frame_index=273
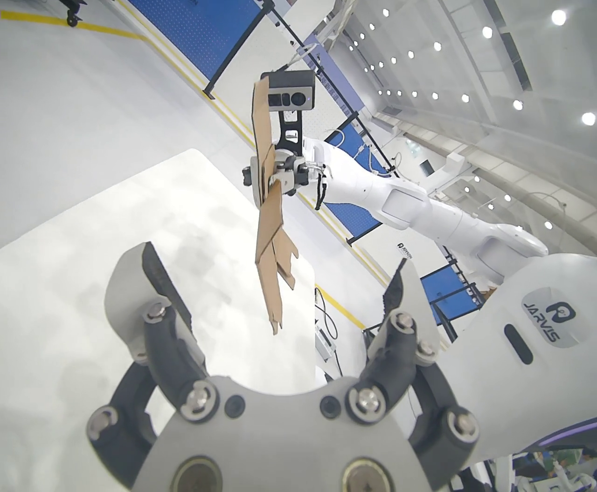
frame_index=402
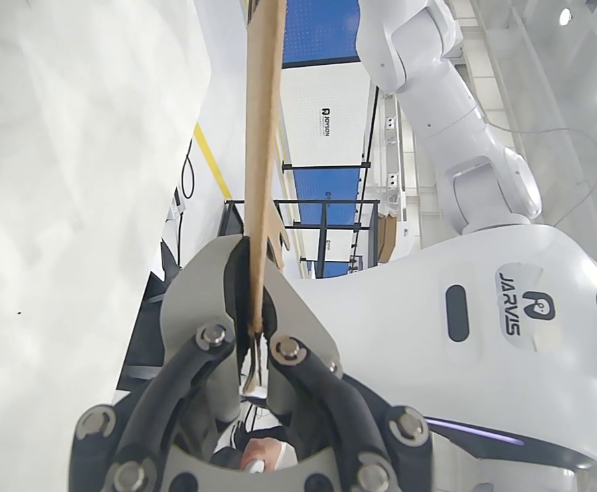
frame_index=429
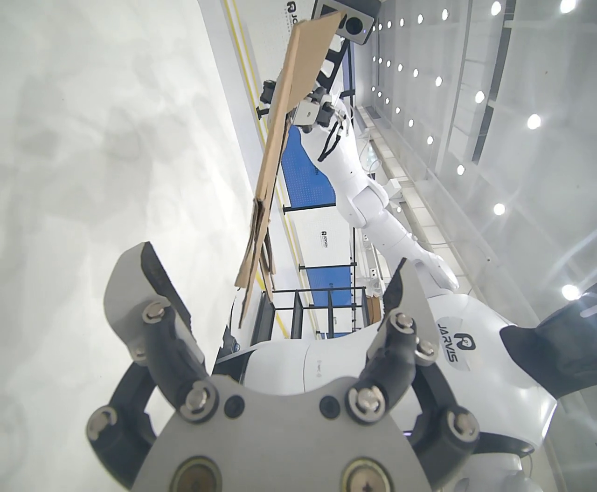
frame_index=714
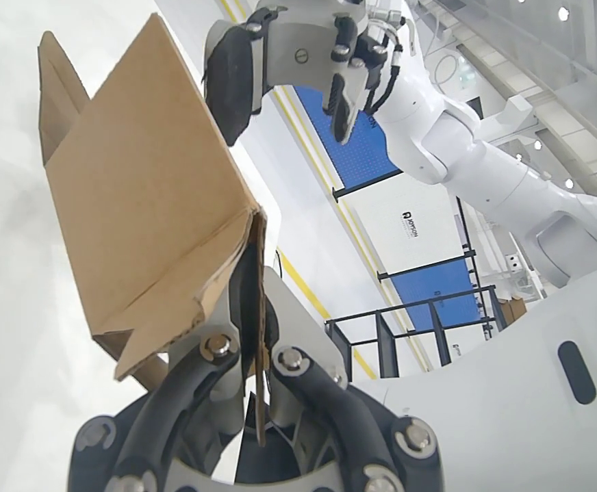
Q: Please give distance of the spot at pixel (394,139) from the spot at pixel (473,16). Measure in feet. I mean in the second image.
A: Roughly 7.8 feet.
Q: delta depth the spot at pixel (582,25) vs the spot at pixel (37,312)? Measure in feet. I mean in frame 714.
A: Roughly 12.7 feet farther from the camera.
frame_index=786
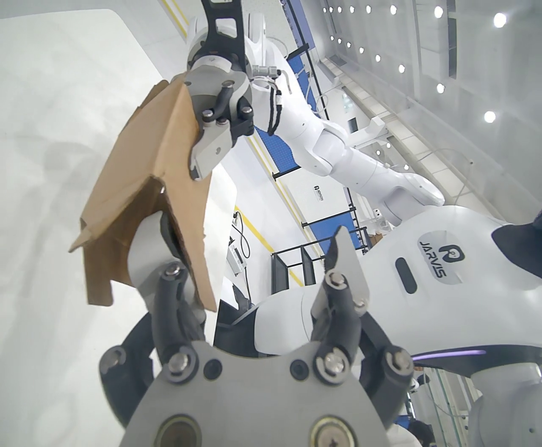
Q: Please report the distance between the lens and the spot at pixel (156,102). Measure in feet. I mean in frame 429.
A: Around 1.1 feet.
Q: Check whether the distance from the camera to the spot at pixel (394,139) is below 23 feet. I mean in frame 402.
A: yes
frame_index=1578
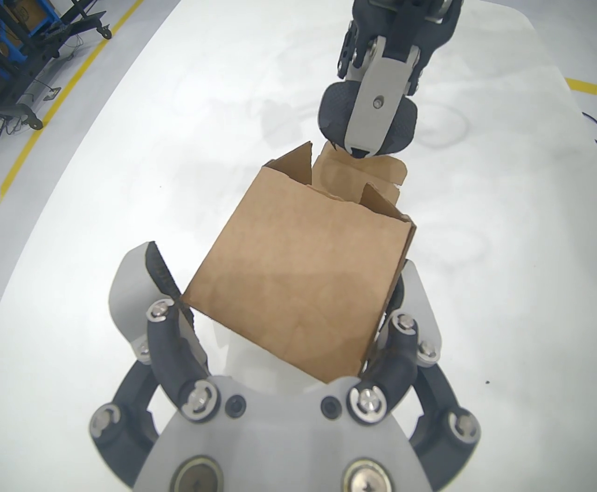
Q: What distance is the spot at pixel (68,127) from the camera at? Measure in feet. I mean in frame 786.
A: Estimated at 0.9 feet.
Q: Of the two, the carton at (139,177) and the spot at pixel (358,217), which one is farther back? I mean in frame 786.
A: The spot at pixel (358,217) is further away.
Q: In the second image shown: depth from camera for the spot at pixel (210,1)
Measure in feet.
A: Somewhere near 6.6 feet.
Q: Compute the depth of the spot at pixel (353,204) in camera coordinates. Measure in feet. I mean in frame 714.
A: Its depth is about 12.4 feet.
